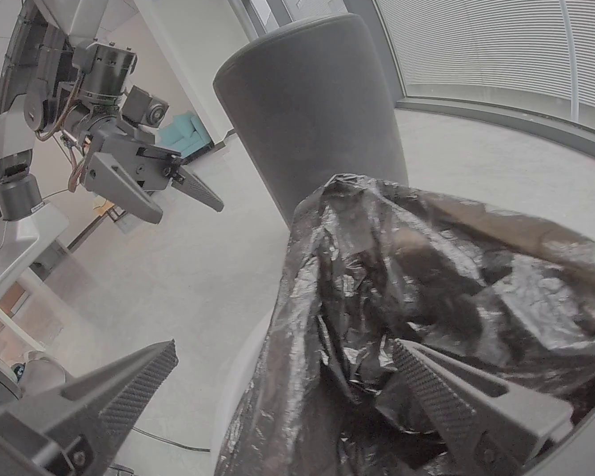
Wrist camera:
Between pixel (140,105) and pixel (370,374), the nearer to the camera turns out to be pixel (370,374).
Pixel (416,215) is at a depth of 140 millimetres.
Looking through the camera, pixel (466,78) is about 758 millimetres away.
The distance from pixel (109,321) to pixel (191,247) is 463 millimetres.
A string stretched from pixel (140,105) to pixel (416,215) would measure 244 millimetres.
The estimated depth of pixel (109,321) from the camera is 711 millimetres.
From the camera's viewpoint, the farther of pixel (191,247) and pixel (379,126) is pixel (191,247).
